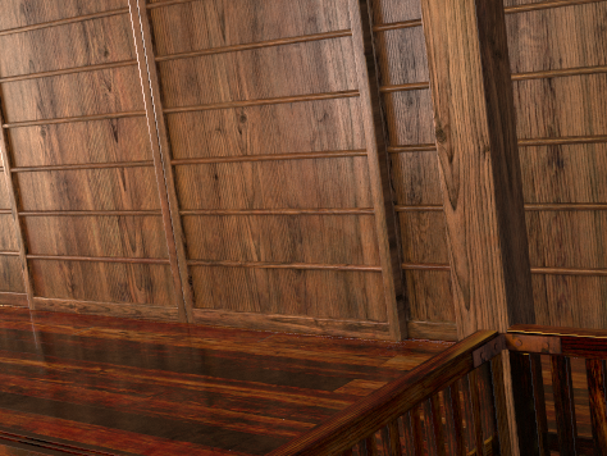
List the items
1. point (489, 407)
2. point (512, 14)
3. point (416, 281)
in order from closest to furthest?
point (489, 407), point (512, 14), point (416, 281)

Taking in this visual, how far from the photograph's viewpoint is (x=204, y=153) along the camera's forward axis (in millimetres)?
4108

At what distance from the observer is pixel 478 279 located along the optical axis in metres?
2.15

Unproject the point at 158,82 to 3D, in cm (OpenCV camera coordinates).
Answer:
(-53, -53, 415)

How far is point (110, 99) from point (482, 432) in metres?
2.72

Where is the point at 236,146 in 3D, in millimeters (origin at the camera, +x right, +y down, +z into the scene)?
(-239, -287, 4010)

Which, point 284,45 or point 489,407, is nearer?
point 489,407

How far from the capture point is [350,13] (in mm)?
3578

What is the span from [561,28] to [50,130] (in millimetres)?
2216

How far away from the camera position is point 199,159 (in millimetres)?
4112

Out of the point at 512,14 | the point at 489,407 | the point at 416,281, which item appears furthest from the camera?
the point at 416,281

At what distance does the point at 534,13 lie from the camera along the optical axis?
3.29 meters

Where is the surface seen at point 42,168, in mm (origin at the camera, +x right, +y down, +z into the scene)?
(-1084, -249, 4654)

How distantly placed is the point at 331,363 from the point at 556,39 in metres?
1.19

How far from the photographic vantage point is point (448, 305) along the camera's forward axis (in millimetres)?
3682

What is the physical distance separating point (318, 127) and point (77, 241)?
1374 mm

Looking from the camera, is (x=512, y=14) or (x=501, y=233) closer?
(x=501, y=233)

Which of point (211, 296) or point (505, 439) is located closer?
point (505, 439)

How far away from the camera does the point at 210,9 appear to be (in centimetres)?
394

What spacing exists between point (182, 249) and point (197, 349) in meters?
0.46

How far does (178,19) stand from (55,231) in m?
1.18

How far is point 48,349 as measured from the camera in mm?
4226

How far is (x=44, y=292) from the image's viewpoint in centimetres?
487
